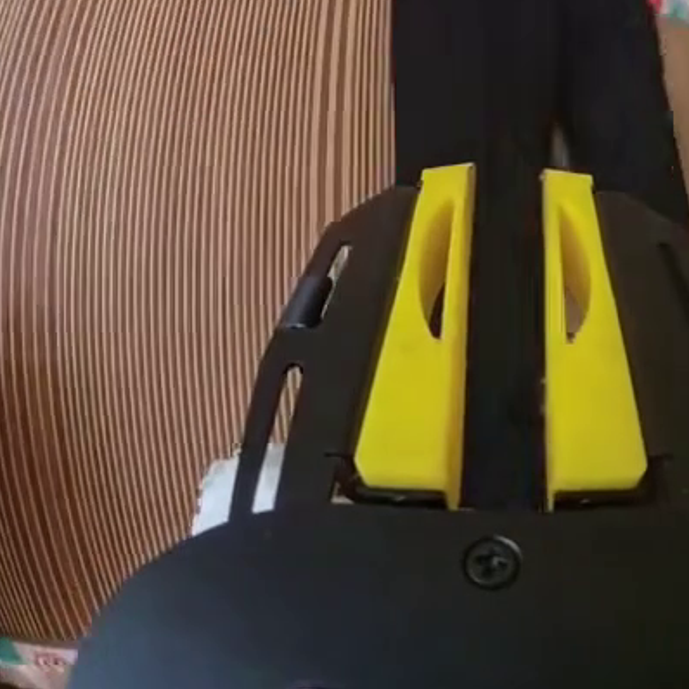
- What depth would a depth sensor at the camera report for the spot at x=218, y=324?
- ~51.6 cm
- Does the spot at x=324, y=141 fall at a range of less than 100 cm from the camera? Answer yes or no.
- yes
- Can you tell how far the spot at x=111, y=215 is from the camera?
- ~48.9 cm
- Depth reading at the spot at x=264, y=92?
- ~49.3 cm
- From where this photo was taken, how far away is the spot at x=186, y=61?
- ~47.7 cm
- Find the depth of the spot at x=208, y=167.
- ~49.5 cm
